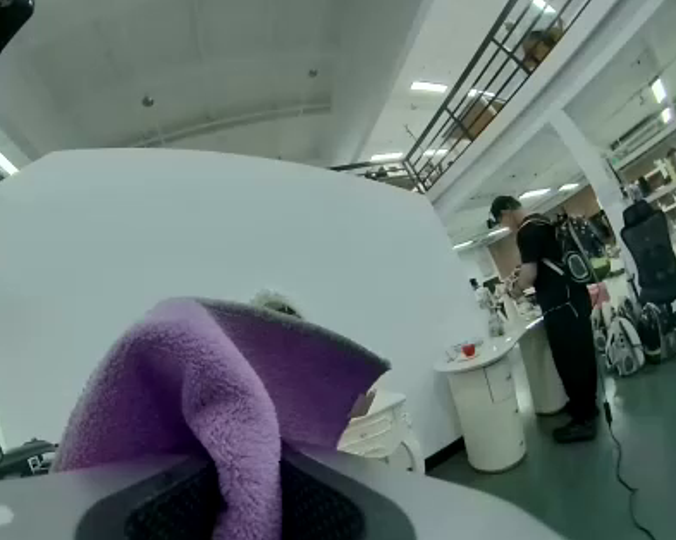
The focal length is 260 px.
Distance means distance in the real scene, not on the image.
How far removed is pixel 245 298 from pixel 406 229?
59.02 inches

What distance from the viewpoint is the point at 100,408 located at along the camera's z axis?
0.062m

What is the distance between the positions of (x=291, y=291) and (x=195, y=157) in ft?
4.736

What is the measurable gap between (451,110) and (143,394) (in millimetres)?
5256

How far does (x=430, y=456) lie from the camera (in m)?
1.668

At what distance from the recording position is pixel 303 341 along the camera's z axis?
0.100 m

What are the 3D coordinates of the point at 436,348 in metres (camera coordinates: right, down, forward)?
(0.776, 0.575, 2.004)

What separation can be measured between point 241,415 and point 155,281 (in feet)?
5.811

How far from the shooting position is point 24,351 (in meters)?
0.822

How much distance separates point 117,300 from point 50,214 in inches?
42.54

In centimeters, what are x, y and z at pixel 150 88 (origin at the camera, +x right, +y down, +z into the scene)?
(-287.5, -331.7, 333.0)

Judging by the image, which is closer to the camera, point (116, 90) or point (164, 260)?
point (164, 260)

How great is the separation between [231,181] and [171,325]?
2.163 metres

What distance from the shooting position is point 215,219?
1.768m

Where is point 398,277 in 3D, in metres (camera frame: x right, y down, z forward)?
(0.471, 0.055, 2.115)

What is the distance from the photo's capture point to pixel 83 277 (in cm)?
121.6

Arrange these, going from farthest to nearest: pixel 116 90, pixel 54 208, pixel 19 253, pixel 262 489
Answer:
pixel 116 90
pixel 54 208
pixel 19 253
pixel 262 489

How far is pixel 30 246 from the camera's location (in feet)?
3.581

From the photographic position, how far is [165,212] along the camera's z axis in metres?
1.649

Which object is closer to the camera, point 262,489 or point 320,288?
point 262,489

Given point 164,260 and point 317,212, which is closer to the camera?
point 164,260

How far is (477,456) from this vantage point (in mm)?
1478

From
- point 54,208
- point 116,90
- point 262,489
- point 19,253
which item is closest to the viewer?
point 262,489
